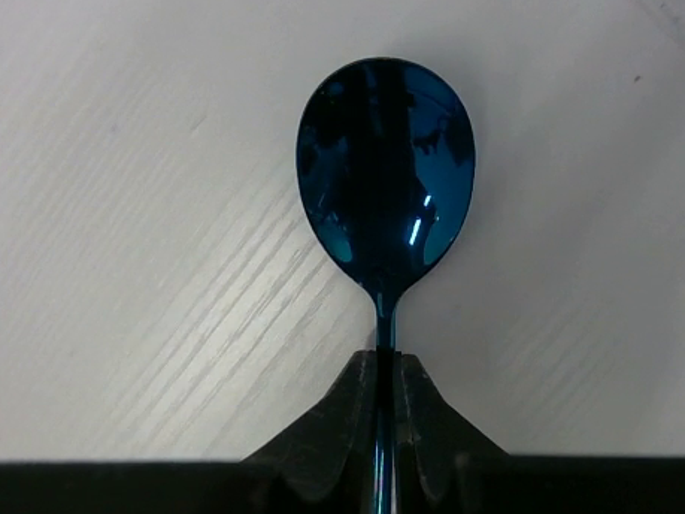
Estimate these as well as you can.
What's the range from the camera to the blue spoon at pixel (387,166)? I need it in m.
Roughly 0.134 m.
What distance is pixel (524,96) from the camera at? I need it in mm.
Roughly 141 mm.
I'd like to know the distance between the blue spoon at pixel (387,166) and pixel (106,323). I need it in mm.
Roughly 88 mm.
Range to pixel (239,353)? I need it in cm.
Roughly 15.9 cm.
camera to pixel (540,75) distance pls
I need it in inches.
Roughly 5.5 in.
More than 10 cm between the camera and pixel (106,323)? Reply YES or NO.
YES.
